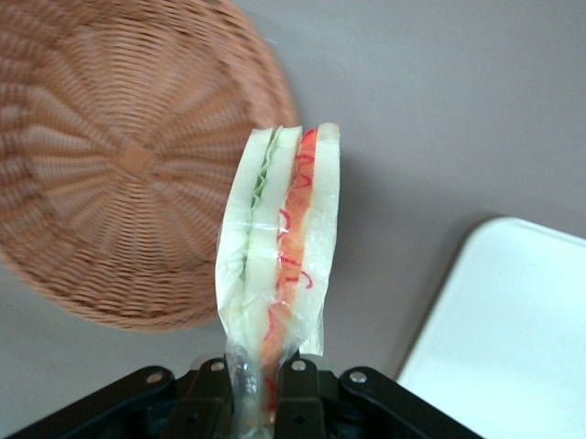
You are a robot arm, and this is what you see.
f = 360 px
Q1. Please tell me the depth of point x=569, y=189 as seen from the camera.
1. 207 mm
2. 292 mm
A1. 2

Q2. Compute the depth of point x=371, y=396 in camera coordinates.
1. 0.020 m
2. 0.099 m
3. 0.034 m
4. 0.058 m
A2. 2

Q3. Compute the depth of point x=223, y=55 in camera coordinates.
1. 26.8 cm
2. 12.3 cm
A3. 1

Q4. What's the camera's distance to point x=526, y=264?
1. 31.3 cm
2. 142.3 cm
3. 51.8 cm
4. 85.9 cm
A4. 1

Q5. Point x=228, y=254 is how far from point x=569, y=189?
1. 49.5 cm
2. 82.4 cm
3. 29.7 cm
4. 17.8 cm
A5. 3

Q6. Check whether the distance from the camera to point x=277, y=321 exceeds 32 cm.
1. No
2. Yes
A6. 1

